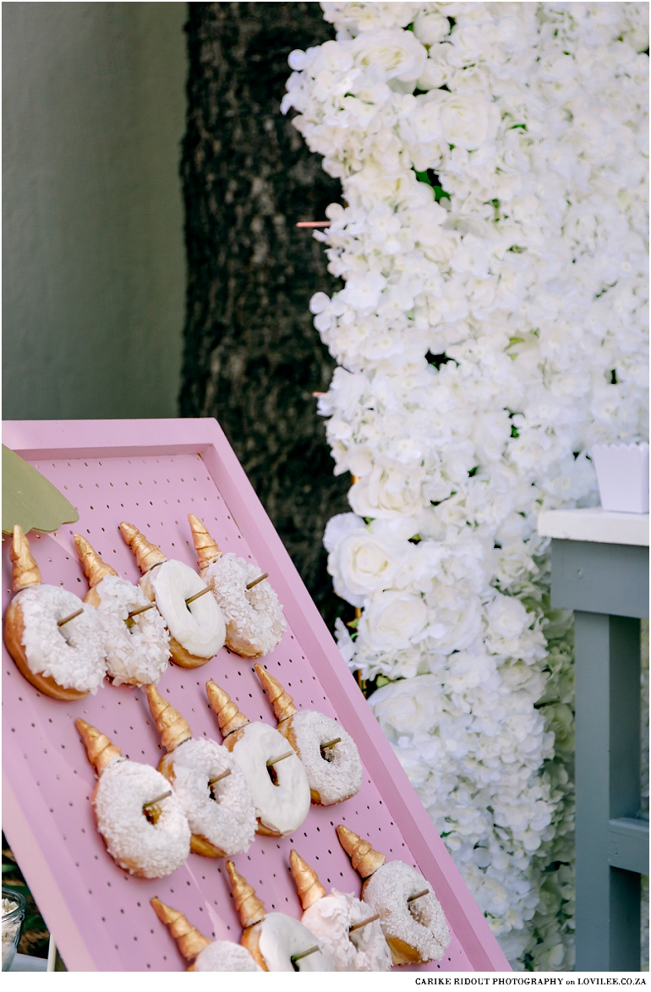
> Quick one: depth of the white rose at (391,53), in centimetres? Tell me briefly.
Somewhere near 149.2 cm.
> What does the sugar-dusted donut at (205,785) measure lengthwise, in centimetres? Tell me briefly.
Best guess, 13.5 cm.
> What length does the donut with white icing at (136,810) have, in centimetres? Tell me briefly.
It comes to about 11.9 cm.
> Q: distance between the white rose at (391,53) and the gold cone horn at (245,898), in centimetres? Tell me briefly.
approx 99.7 cm
